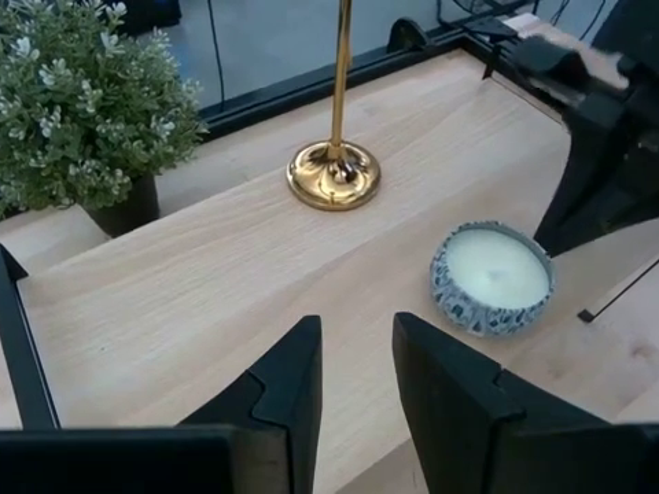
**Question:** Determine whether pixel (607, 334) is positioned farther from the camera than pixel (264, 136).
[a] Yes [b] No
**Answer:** b

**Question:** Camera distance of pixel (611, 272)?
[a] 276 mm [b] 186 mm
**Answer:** a

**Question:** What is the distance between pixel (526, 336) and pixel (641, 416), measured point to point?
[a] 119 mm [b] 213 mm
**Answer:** b

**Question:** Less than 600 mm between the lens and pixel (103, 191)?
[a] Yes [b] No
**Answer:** a

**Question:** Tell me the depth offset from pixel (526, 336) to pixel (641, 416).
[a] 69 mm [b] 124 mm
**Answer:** b

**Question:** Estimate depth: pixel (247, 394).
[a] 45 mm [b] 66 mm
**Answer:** b

